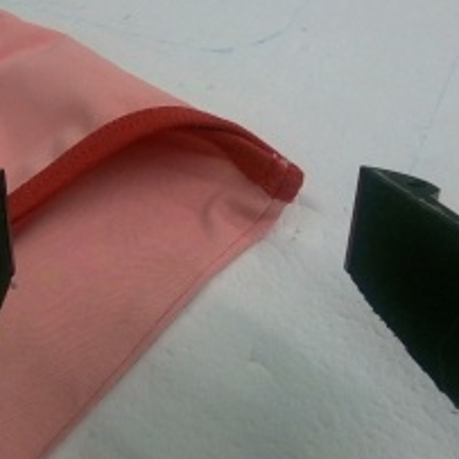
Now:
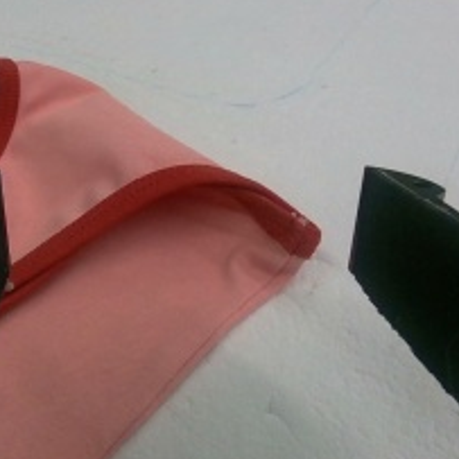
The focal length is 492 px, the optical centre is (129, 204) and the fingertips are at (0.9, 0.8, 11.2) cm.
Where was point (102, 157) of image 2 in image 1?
[71, 102]
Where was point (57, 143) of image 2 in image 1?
[24, 91]
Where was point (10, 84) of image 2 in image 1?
out of view
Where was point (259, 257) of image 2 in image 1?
[239, 202]
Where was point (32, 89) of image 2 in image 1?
out of view
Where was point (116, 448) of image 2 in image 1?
[92, 404]
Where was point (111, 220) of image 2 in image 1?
[82, 168]
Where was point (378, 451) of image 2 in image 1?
[364, 394]
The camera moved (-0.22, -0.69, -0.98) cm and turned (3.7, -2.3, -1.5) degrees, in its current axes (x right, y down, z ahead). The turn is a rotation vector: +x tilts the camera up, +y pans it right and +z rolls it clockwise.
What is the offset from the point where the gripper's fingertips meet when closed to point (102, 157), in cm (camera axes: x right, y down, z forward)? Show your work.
In image 1: (71, 102)
Lens distortion: small
With the camera's turn undone = (71, 102) rotated by (-3.7, 2.3, 1.5) degrees = (94, 134)
Shift in y = 134 - 157 = -23 px
Pixels from centre = 134 - 204 = -70 px
Depth = (focal length * move down - pixels from centre * move ahead) / shift = (492 * (-0.69) - (-70) * (-0.98)) / (-23) = (-339.48 - 68.6) / (-23) = -408.08 / (-23) = 17.7 cm
Right of the camera = (x - centre x) * depth / focal length = (102 - 129) * 17.7 / 492 = -1.0 cm
Down from the camera = (y - centre y) * depth / focal length = (157 - 204) * 17.7 / 492 = -1.7 cm
Offset = (right, down, depth) - fingertips = (-1.0, -1.7, 17.7) - (0.9, 0.8, 11.2) = (-1.9, -2.5, 6.5) cm
Between the fingers? no
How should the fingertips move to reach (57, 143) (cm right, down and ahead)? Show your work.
In image 1: (24, 91)
Lens distortion: small
With the camera's turn undone = (24, 91) rotated by (-3.7, 2.3, 1.5) degrees = (48, 122)
Shift in y = 122 - 143 = -21 px
Pixels from centre = 122 - 204 = -82 px
Depth = (focal length * move down - pixels from centre * move ahead) / shift = (492 * (-0.69) - (-82) * (-0.98)) / (-21) = (-339.48 - 80.36) / (-21) = -419.84 / (-21) = 20.0 cm
Right of the camera = (x - centre x) * depth / focal length = (57 - 129) * 20.0 / 492 = -2.9 cm
Down from the camera = (y - centre y) * depth / focal length = (143 - 204) * 20.0 / 492 = -2.5 cm
Offset = (right, down, depth) - fingertips = (-2.9, -2.5, 20.0) - (0.9, 0.8, 11.2) = (-3.8, -3.3, 8.8) cm
Between the fingers? no
